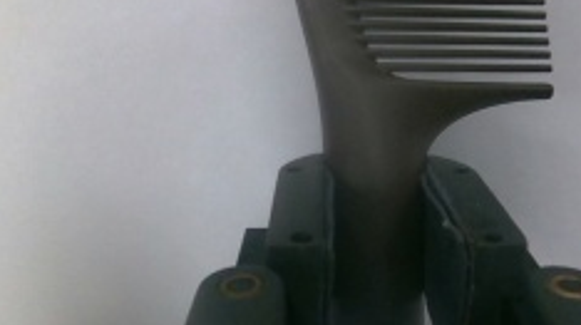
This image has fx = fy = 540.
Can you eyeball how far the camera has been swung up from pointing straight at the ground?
Approximately 22 degrees
